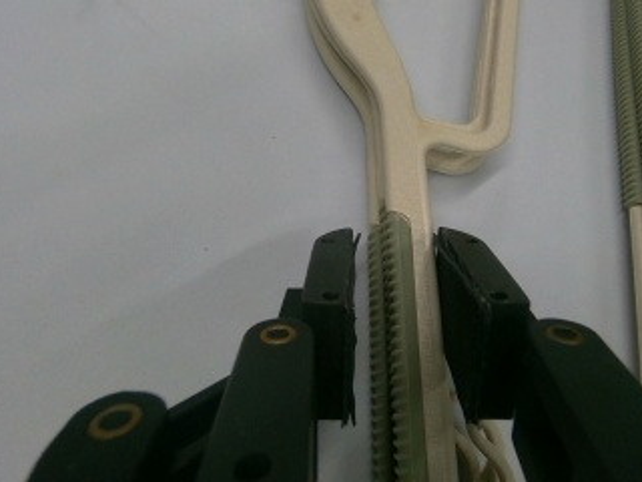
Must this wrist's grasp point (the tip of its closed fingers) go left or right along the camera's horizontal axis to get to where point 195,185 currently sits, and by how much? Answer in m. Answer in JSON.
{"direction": "left", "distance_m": 0.051}

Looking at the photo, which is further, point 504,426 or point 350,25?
point 350,25

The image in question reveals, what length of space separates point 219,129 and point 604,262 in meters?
0.12

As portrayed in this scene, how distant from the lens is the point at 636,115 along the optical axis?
0.13 metres

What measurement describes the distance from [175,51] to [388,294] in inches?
4.17

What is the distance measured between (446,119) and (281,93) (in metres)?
0.05

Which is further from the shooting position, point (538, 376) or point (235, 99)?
point (235, 99)

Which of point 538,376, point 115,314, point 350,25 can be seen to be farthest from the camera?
point 350,25

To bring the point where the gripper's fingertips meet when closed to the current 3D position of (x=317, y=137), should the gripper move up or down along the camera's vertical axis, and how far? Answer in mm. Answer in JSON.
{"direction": "up", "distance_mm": 38}

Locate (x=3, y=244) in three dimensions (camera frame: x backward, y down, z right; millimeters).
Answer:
(-112, 1, -78)

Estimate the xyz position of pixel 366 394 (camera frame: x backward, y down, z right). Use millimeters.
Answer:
(-86, 31, 9)

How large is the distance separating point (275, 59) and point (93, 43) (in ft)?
0.18

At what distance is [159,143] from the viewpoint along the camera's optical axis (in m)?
0.13

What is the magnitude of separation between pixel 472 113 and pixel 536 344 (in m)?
0.09

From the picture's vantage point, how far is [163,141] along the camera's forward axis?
12.7 centimetres

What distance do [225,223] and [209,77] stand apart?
51 millimetres

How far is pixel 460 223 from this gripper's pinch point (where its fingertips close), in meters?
0.03

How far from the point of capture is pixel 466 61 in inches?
5.72

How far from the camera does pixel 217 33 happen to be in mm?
144

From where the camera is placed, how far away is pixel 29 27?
141mm

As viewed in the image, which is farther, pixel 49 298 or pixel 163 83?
pixel 163 83

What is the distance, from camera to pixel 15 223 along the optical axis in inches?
4.51

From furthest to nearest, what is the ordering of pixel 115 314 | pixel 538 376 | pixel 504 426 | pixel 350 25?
1. pixel 350 25
2. pixel 115 314
3. pixel 504 426
4. pixel 538 376

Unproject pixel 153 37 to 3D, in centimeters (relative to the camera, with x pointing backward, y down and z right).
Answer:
(-14.2, -6.5, -5.3)

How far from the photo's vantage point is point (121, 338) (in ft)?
0.34

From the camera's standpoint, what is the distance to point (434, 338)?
0.275 ft

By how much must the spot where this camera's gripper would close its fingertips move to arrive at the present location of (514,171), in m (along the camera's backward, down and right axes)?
(-0.016, -0.029, 0.042)
